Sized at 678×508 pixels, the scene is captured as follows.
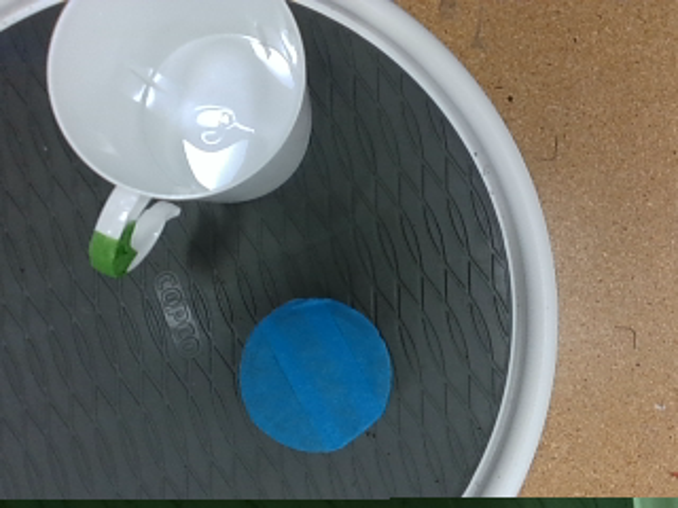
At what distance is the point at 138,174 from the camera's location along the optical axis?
21.8cm

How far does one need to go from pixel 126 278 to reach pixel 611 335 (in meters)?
0.322

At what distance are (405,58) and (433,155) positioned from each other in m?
0.040

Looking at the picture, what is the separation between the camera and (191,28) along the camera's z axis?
240 millimetres

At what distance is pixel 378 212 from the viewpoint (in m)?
0.264

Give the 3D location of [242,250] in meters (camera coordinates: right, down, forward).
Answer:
(-0.044, -0.001, 0.264)

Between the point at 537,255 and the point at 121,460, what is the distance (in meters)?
0.185

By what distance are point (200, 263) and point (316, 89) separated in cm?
8.5

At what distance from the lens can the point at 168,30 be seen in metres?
0.235

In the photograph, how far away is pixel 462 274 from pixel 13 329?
0.599ft

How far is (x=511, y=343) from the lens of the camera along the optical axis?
0.261 m

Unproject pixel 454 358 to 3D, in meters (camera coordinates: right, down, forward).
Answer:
(0.042, 0.043, 0.262)

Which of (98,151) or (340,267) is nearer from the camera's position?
(98,151)

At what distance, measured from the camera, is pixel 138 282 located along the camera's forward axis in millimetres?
264

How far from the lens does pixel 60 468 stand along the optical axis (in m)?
0.264

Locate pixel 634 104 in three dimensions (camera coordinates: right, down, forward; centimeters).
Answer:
(19.3, -10.1, 44.3)

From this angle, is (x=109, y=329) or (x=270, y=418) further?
(x=109, y=329)

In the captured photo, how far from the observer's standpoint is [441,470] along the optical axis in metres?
0.262

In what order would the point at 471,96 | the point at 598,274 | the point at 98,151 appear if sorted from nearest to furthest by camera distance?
the point at 98,151, the point at 471,96, the point at 598,274

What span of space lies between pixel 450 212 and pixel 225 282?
96 mm

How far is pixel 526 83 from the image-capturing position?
44.2 centimetres

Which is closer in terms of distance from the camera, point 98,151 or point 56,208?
point 98,151

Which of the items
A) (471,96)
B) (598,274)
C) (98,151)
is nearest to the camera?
(98,151)
